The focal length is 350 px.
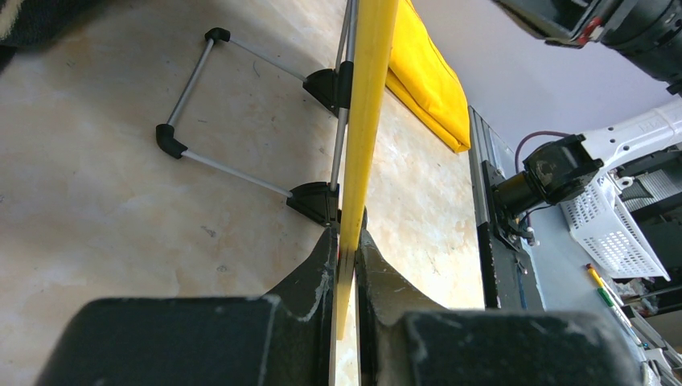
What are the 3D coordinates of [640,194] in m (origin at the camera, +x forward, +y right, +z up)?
(5.581, 4.780, -0.018)

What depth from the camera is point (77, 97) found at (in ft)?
0.680

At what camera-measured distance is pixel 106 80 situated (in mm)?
226

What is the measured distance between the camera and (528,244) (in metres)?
0.615

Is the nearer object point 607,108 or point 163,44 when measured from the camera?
point 163,44

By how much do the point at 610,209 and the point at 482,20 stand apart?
0.534 metres

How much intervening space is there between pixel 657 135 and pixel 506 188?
20.9cm

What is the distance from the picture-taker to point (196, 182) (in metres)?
0.234

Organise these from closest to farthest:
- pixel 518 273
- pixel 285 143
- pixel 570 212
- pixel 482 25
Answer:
pixel 285 143, pixel 518 273, pixel 482 25, pixel 570 212

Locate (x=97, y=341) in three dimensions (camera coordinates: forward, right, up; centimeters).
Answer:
(3.8, -2.7, -1.6)

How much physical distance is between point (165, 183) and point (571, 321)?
0.751ft

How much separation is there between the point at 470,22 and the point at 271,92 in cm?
55.1

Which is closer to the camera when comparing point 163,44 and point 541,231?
point 163,44

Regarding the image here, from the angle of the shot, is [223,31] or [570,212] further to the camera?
[570,212]

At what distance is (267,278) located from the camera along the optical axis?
0.234 metres

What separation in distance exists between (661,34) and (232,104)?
358mm

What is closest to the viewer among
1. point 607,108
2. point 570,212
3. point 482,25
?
point 482,25

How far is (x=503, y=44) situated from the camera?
2.364ft

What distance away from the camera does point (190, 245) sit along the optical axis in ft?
0.689

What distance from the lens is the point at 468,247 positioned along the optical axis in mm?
458

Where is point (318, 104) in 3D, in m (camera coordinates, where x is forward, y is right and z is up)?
(0.382, -0.032, 0.097)

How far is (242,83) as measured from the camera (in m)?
0.317

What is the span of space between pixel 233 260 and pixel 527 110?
0.796 meters
